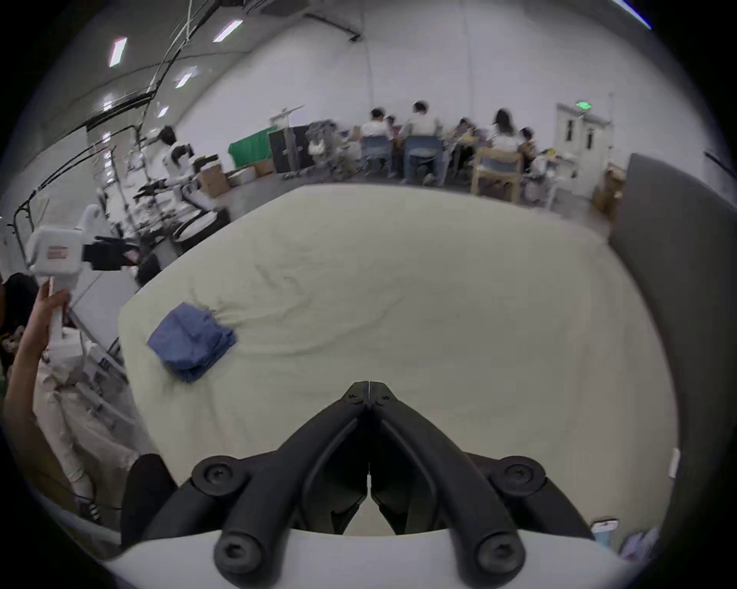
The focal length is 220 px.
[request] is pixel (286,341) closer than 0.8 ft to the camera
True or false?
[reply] False.
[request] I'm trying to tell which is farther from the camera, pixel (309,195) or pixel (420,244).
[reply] Pixel (309,195).
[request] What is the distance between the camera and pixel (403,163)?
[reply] 9.7 ft.
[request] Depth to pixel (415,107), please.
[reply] 7.4 ft.
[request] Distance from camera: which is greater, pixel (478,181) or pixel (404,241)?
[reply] Pixel (478,181).
